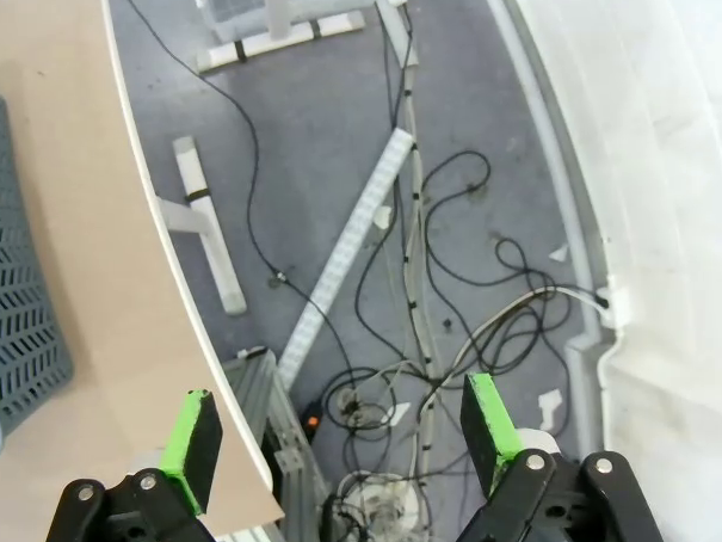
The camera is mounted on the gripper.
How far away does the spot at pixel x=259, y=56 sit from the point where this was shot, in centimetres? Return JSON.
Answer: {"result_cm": 114.5}
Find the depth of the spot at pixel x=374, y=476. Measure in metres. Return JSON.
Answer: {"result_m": 1.249}
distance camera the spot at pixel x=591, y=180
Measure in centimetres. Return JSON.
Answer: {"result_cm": 118.6}
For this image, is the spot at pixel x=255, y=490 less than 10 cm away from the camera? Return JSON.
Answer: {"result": false}
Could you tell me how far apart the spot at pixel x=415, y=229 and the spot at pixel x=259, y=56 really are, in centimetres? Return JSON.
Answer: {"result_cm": 68.6}
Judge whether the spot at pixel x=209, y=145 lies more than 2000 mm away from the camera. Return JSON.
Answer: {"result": false}
